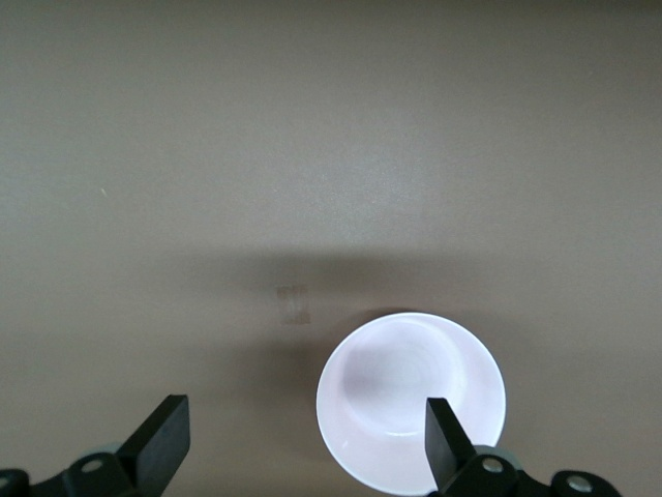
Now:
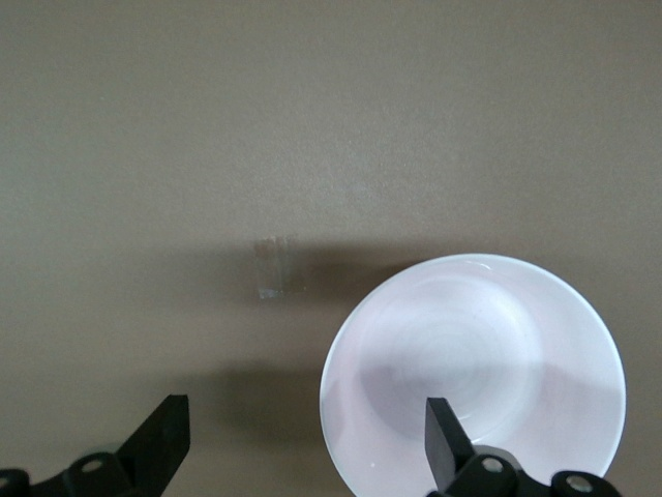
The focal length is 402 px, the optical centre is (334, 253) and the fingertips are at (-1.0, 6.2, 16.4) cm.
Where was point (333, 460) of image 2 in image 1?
[322, 435]
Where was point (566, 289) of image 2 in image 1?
[482, 348]
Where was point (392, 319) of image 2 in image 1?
[368, 345]
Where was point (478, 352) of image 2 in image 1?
[423, 372]
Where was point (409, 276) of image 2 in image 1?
[381, 319]
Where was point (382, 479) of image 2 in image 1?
[352, 453]
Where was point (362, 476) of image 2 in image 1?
[339, 450]
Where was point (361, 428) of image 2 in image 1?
[341, 417]
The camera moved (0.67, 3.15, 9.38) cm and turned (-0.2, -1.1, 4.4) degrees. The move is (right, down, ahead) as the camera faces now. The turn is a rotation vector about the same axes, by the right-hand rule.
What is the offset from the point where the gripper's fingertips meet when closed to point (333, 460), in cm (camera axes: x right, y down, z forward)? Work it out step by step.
In image 1: (322, 435)
Lens distortion: small
Without the rotation = (322, 435) rotated by (0.2, 1.1, -4.4) degrees = (344, 433)
Shift in y = 433 - 460 = -27 px
Pixels from centre = 433 - 253 = 180 px
Depth = (focal length * move down - pixels from centre * move ahead) / shift = (402 * 3.15 - 180 * 9.38) / (-27) = (1266.3 - 1688.4) / (-27) = -422.1 / (-27) = 15.6 cm
Right of the camera = (x - centre x) * depth / focal length = (333 - 334) * 15.6 / 402 = 0.0 cm
Down from the camera = (y - centre y) * depth / focal length = (460 - 253) * 15.6 / 402 = 8.0 cm
From the fingertips = (right, down, depth) - fingertips = (0.0, 8.0, 15.6) - (-1.0, 6.2, 16.4) = (1.0, 1.8, -0.8) cm
Is that point where the fingertips would close? no
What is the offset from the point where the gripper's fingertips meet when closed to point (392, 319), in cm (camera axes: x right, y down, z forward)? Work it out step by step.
In image 1: (368, 345)
Lens distortion: small
Without the rotation = (368, 345) rotated by (0.2, 1.1, -4.4) degrees = (383, 341)
Shift in y = 341 - 319 = 22 px
Pixels from centre = 341 - 253 = 88 px
Depth = (focal length * move down - pixels from centre * move ahead) / shift = (402 * 3.15 - 88 * 9.38) / 22 = (1266.3 - 825.44) / 22 = 440.86 / 22 = 20.0 cm
Right of the camera = (x - centre x) * depth / focal length = (392 - 334) * 20.0 / 402 = 2.9 cm
Down from the camera = (y - centre y) * depth / focal length = (319 - 253) * 20.0 / 402 = 3.3 cm
From the fingertips = (right, down, depth) - fingertips = (2.9, 3.3, 20.0) - (-1.0, 6.2, 16.4) = (3.9, -2.9, 3.6) cm
Is that point where the fingertips would close? no
